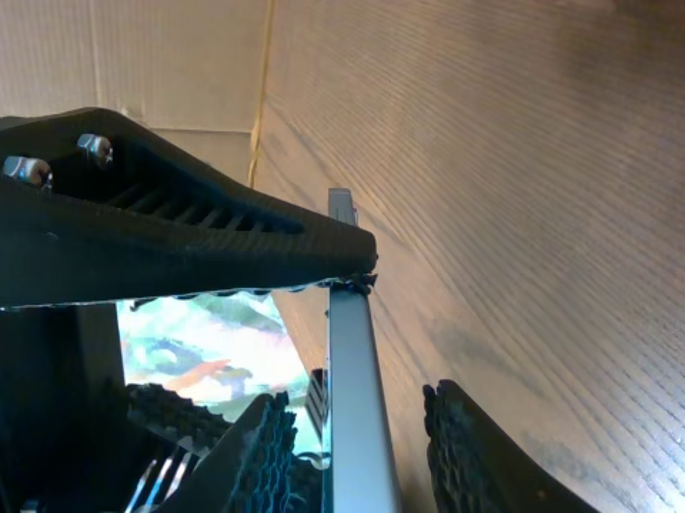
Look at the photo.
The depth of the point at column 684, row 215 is 17.9 cm.
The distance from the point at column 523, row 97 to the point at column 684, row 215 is 10.3 cm.
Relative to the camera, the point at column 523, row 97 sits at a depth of 24.6 cm.
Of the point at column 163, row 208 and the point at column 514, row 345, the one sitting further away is the point at column 514, row 345.
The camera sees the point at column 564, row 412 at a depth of 23.6 cm.
